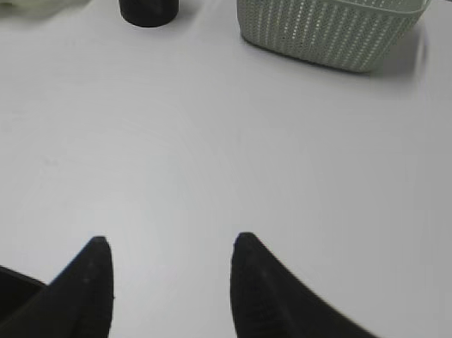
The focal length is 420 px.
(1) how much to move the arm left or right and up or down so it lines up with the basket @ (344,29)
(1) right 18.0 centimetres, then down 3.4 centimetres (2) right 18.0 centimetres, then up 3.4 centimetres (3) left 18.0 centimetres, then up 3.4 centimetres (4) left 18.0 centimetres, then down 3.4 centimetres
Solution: 2
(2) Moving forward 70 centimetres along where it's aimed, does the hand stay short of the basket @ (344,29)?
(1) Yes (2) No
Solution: 2
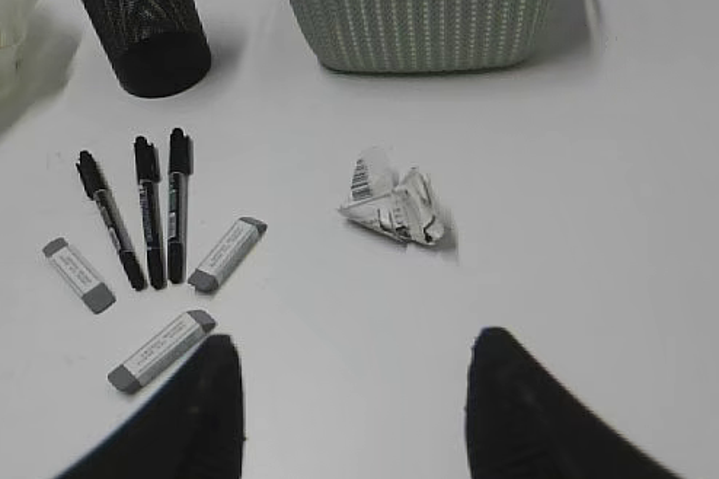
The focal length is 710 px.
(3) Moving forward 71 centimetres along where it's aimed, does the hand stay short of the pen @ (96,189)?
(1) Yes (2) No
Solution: 2
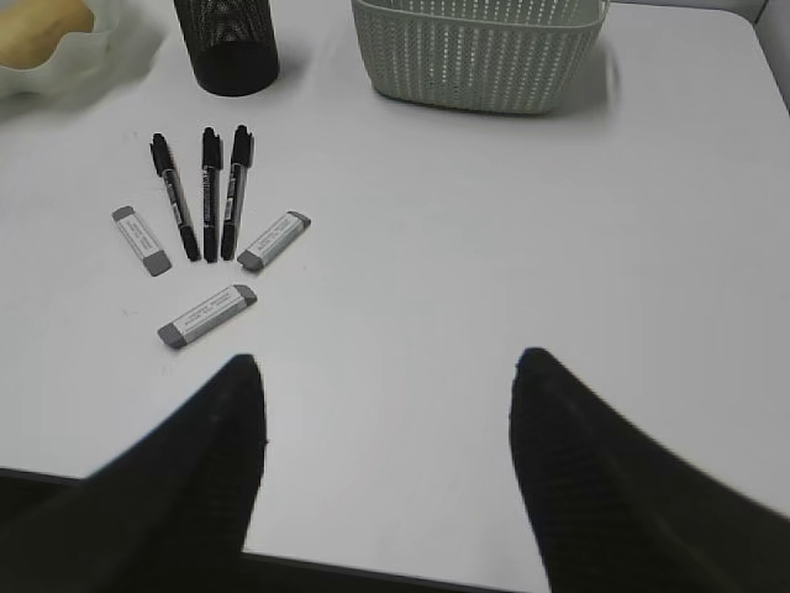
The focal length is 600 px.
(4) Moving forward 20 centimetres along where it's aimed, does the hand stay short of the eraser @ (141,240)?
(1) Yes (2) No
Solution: 1
